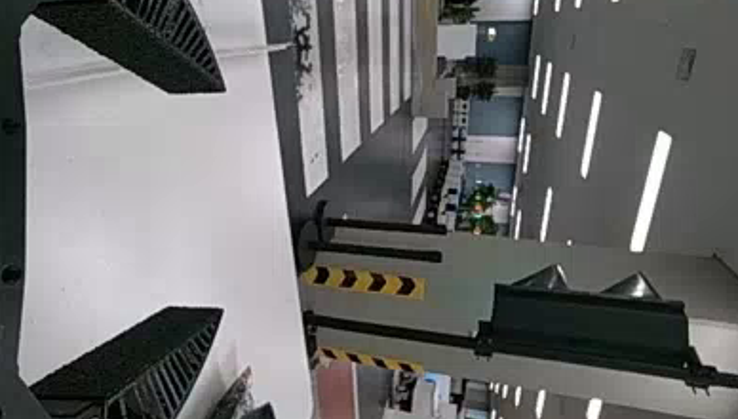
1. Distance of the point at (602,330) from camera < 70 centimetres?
No
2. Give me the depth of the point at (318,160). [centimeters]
282
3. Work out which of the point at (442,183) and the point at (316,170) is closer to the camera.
point at (316,170)
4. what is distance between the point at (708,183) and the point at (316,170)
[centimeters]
279
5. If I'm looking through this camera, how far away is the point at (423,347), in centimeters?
271
